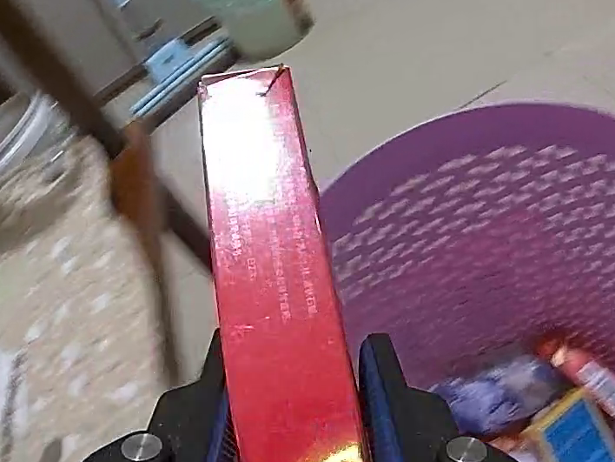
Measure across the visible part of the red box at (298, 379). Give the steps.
Physical size ~ 2.3 cm
Edges: (227, 392), (354, 370)
Size in the image = sqrt((354 - 227)**2 + (392 - 370)**2) = 129 px
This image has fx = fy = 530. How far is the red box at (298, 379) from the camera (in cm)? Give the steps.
Depth = focal length * physical size / size in the image = 530 * 2.3 / 129 = 9.4 cm
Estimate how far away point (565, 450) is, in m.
0.297
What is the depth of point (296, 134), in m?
0.115
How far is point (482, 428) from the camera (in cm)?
34.2
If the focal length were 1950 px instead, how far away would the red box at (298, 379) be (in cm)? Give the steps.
Depth = focal length * physical size / size in the image = 1950 * 2.3 / 129 = 34.8 cm
